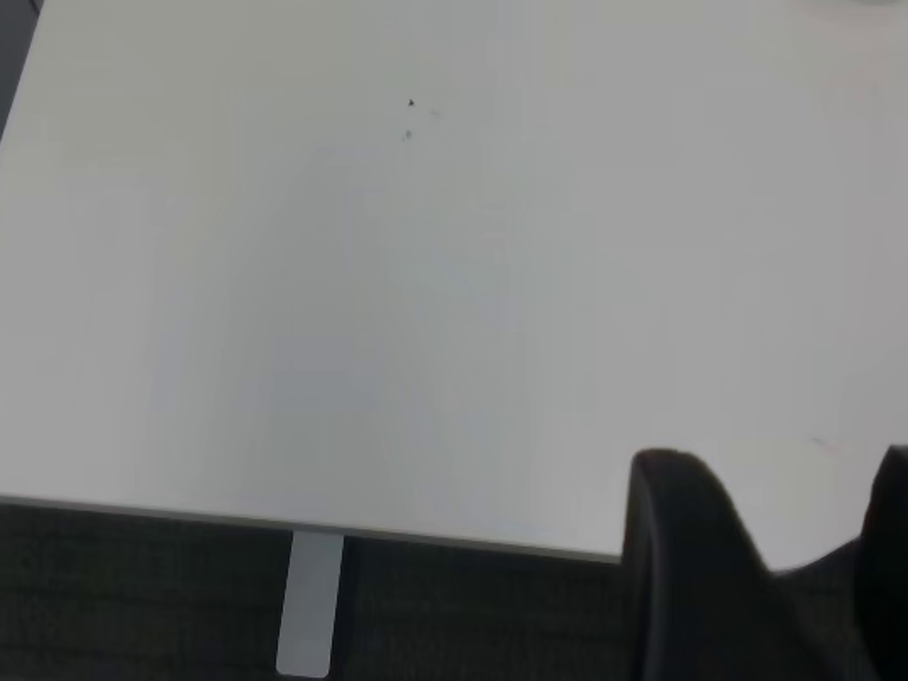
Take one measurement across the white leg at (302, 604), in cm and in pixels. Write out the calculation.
Actual span ≈ 6.4 cm
Endpoints: (284, 602), (336, 608)
Span in pixels = √((336 − 284)² + (608 − 602)²) = 52 px
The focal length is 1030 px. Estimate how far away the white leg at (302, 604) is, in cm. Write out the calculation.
Distance from the camera = focal length × actual span / span in pixels = 1030 × 6.4 / 52 = 126.8 cm
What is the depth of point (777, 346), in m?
0.50
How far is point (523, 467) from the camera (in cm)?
47.8
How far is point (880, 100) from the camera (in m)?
0.56
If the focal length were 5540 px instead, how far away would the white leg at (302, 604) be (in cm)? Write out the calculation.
Distance from the camera = focal length × actual span / span in pixels = 5540 × 6.4 / 52 = 681.8 cm
